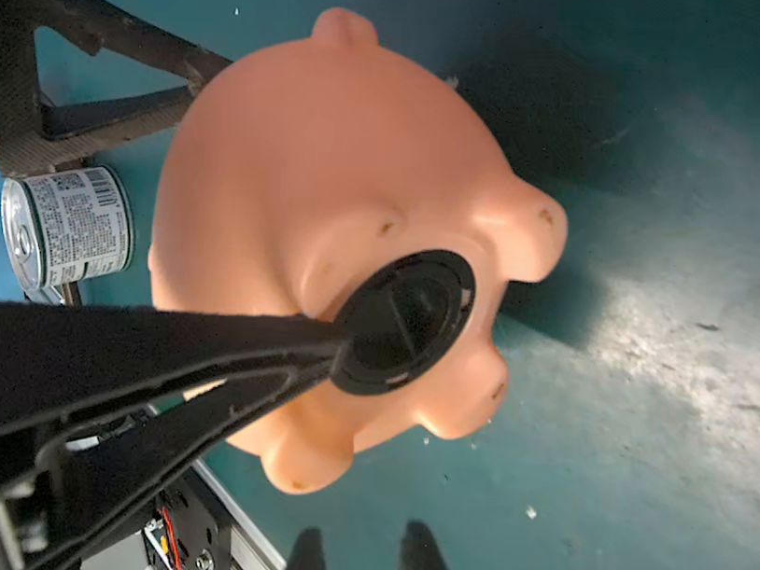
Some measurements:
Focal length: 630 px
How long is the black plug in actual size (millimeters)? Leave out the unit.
42
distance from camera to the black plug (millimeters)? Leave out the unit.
153
